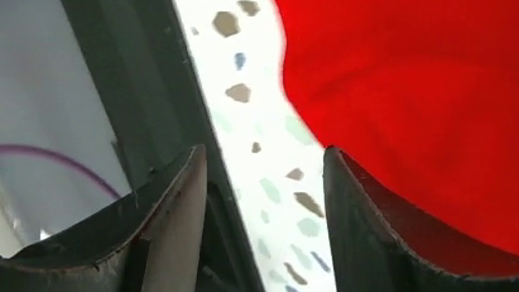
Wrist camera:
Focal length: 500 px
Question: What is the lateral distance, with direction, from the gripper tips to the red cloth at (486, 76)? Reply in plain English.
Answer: With respect to the gripper tips, the lateral displacement of the red cloth at (486, 76) is 80 mm right.

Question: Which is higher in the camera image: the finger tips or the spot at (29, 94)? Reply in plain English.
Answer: In the camera image, the spot at (29, 94) appears higher than the finger tips.

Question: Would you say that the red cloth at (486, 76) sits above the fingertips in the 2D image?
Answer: Yes.

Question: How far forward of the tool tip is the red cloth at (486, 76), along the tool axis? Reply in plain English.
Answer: The gripper's remaining advance to be level with the red cloth at (486, 76) is 39 mm.

